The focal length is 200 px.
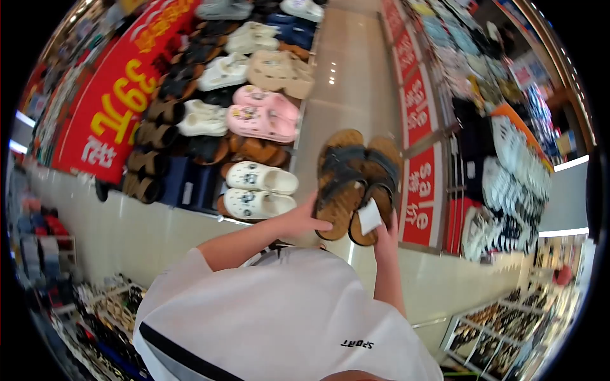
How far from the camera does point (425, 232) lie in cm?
104.2

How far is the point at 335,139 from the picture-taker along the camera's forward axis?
0.446 meters

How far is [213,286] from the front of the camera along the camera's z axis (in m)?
0.191

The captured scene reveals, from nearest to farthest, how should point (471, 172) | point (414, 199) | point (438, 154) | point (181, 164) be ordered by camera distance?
point (181, 164) → point (471, 172) → point (438, 154) → point (414, 199)

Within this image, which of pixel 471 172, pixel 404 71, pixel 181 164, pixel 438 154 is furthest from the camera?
pixel 404 71

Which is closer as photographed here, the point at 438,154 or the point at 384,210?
the point at 384,210

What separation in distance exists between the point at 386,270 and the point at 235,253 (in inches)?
13.71

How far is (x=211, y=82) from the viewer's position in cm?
64.2

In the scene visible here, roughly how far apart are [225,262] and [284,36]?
1097mm

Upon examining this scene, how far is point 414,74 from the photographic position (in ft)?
4.241

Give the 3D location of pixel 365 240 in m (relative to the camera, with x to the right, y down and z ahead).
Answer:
(0.145, 0.103, 0.424)

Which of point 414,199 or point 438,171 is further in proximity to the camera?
point 414,199

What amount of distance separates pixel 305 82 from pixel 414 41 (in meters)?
1.620

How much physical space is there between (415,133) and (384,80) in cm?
92.5

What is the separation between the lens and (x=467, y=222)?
714mm

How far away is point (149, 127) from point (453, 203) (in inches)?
58.57

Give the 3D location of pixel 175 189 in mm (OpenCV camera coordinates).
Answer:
(-452, -21, 590)

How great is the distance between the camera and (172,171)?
0.586 metres

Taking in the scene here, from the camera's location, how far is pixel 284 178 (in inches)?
27.70

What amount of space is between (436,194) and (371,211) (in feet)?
3.034

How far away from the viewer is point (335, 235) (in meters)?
0.446

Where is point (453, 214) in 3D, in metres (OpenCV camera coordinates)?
(0.833, 0.108, 0.826)

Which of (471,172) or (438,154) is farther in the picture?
(438,154)
